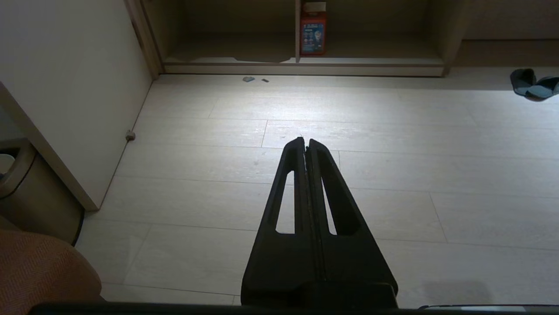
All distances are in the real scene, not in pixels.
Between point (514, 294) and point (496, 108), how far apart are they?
91.9cm

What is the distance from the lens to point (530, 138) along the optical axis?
1.141 metres

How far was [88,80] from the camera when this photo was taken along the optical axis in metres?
1.005

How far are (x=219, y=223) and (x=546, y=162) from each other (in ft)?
3.911

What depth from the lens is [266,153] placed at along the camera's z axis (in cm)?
112.6

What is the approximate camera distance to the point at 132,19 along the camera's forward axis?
55.02 inches

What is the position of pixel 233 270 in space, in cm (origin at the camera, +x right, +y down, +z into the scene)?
(-13.3, 31.2, 79.6)

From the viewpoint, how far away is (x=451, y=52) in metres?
1.446

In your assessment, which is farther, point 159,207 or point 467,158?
point 467,158

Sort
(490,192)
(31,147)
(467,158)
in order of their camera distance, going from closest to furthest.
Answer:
(31,147) → (490,192) → (467,158)

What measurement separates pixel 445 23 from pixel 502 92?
0.460 meters

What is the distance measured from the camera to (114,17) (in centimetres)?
124.2

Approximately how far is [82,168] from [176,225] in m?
0.364

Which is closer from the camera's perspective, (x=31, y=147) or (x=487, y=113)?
(x=31, y=147)

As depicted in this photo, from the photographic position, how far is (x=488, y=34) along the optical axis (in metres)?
1.836

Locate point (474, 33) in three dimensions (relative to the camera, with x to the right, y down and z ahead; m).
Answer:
(1.263, -0.819, 1.845)

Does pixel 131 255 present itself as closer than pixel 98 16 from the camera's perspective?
Yes

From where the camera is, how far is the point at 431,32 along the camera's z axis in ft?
5.440

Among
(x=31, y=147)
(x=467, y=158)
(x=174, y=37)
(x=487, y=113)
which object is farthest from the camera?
(x=174, y=37)

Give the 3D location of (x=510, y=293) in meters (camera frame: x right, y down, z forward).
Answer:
(0.576, 0.337, 0.707)

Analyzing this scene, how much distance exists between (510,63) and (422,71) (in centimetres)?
56.2

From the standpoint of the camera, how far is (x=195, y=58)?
1644 millimetres

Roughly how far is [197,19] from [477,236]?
6.443 ft
